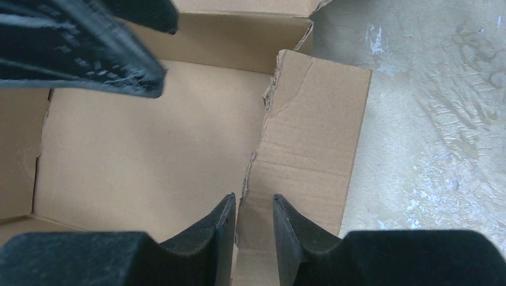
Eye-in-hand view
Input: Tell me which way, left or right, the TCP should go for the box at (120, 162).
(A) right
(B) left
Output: (B)
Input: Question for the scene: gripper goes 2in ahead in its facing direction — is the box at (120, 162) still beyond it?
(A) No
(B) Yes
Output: (B)
